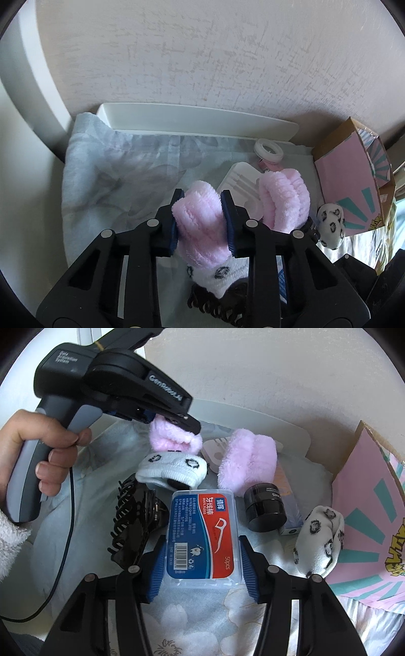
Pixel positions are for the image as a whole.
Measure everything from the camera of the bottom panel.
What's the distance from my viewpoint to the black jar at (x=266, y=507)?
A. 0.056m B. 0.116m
B
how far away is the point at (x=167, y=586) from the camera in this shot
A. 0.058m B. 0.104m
B
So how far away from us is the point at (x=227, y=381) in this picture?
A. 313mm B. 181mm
B
